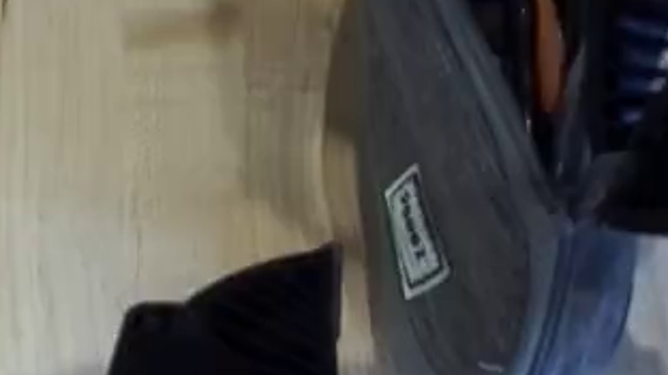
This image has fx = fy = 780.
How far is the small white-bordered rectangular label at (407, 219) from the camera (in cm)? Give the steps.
Actual span ~ 3.6 cm
Endpoints: (395, 181), (429, 289)
Span in pixels = sqrt((429 - 395)**2 + (289 - 181)**2) = 113 px
Depth = focal length * actual span / span in pixels = 780 * 3.6 / 113 = 24.8 cm
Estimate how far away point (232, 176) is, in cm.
29.8
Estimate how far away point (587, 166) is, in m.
0.184
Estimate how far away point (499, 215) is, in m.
0.210
